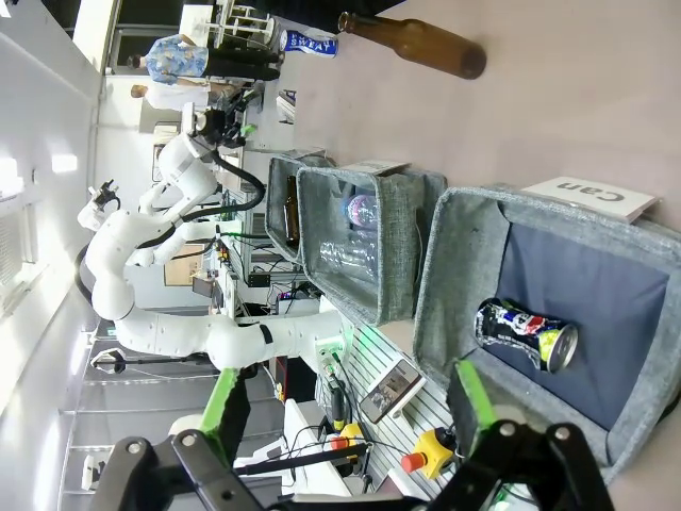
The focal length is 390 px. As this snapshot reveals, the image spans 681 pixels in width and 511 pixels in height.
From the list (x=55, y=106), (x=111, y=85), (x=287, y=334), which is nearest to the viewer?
(x=287, y=334)

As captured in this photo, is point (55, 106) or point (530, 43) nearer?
point (530, 43)

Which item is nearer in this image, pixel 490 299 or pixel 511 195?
pixel 511 195

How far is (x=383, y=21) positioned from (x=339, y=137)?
17.19 inches

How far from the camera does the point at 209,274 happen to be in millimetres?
3197

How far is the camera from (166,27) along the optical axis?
465.1cm

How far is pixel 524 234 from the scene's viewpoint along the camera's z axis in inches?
15.27

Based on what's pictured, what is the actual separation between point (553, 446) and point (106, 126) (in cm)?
639.8

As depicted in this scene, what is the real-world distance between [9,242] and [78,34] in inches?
155.48

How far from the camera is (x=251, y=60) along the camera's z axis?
3.941 meters

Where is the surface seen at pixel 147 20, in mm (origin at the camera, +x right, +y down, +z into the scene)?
(-2939, -3678, 4496)

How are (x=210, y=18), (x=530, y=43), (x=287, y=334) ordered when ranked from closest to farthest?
(x=530, y=43)
(x=287, y=334)
(x=210, y=18)

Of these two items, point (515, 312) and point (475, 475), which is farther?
point (515, 312)

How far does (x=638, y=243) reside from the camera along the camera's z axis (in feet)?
0.706

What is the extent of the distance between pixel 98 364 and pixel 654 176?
277.6 cm

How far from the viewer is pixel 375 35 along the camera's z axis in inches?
15.12

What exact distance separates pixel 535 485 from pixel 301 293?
2.730 metres

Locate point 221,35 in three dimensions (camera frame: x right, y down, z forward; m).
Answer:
(-1.484, -2.835, 4.064)

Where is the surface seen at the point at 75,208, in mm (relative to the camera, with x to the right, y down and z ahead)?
(-3482, -716, 4166)

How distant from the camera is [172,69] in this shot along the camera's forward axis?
11.472 feet

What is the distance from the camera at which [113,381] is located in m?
3.945

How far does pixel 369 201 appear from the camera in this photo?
623 millimetres

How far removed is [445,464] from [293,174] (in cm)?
80.3
